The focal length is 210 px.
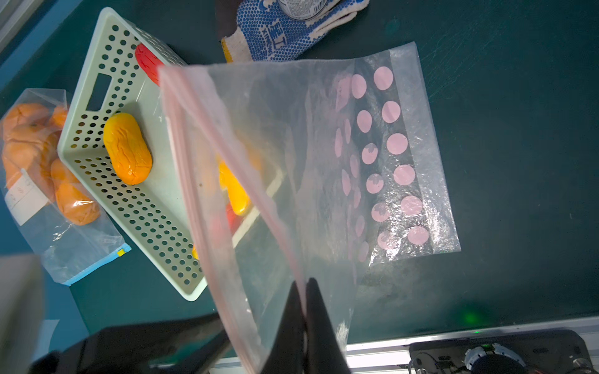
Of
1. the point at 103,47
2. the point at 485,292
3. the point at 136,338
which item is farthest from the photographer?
the point at 103,47

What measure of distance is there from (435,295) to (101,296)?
727 millimetres

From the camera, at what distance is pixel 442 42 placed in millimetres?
256

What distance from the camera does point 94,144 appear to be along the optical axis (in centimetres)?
39.6

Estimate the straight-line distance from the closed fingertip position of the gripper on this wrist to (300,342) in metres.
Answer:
0.030

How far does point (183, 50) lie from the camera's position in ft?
1.153

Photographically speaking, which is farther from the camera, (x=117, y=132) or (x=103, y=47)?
(x=117, y=132)

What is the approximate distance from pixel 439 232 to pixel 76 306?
0.865 meters

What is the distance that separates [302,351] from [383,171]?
0.251m

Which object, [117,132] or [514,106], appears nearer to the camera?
[514,106]

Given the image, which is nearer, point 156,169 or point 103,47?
point 103,47

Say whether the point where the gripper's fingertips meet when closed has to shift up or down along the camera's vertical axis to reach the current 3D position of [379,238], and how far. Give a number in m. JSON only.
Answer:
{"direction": "down", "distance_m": 0.032}

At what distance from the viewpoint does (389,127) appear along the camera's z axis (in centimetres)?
27.7

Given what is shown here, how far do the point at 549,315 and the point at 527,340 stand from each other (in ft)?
0.136

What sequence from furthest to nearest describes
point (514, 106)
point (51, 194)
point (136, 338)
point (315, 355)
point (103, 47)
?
point (51, 194) → point (103, 47) → point (514, 106) → point (136, 338) → point (315, 355)

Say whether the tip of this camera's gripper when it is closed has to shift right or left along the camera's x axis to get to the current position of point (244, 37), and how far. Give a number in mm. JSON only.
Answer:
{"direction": "left", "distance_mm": 81}

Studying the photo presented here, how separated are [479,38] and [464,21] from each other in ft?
0.083

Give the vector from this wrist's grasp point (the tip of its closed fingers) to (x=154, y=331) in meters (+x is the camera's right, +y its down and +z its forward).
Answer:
(-0.090, 0.039, 0.034)

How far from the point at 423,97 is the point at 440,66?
39 mm

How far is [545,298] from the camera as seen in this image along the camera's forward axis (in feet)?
0.874

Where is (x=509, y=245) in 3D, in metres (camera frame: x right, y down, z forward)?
(0.269, 0.084, 0.269)

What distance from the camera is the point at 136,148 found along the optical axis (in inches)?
15.16

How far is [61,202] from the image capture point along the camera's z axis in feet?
1.210

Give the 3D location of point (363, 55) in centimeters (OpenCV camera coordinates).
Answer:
(8.5, -14.9, 27.9)

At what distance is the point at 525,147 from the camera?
25.0 centimetres

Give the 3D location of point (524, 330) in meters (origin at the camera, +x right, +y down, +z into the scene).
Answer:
(0.298, 0.193, 0.279)

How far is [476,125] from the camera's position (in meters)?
0.260
